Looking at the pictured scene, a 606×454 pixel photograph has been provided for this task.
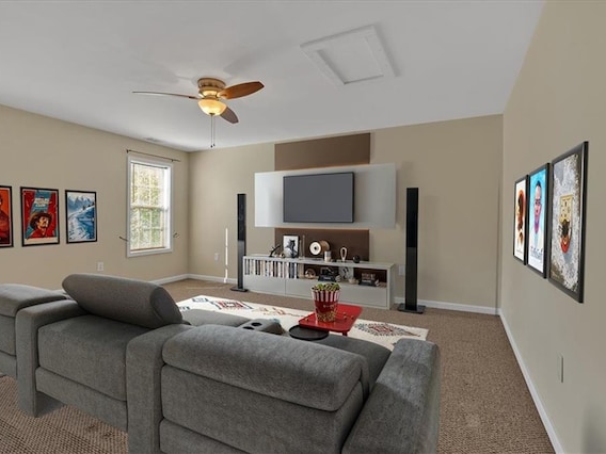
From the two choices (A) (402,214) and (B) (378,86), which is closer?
(B) (378,86)

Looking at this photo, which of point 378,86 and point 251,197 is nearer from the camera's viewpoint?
point 378,86

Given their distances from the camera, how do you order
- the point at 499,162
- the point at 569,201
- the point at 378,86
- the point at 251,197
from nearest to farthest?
the point at 569,201, the point at 378,86, the point at 499,162, the point at 251,197

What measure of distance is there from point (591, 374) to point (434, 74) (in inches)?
101

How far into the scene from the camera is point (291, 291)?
5.13 meters

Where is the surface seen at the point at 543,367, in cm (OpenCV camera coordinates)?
(148, 86, 207)

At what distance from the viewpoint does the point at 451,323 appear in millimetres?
3850

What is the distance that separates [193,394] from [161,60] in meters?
2.59

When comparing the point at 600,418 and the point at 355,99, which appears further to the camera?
the point at 355,99

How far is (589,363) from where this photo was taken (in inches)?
54.7

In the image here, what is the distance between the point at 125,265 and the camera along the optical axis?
5.34m

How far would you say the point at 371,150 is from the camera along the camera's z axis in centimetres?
490

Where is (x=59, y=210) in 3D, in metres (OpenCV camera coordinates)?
(-3.27, -0.22, 4.45)

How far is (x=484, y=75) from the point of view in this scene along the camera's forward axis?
305 centimetres

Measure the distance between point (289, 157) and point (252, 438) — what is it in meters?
4.79

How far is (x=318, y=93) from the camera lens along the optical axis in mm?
3463

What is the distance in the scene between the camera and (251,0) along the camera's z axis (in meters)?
2.02

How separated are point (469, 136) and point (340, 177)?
5.79 ft

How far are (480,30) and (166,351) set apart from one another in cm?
278

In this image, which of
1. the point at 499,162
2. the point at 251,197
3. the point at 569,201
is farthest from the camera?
the point at 251,197

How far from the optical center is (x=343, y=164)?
5.09 meters

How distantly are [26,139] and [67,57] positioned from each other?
2.07 meters

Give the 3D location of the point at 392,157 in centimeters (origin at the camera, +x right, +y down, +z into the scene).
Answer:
(126, -99, 476)
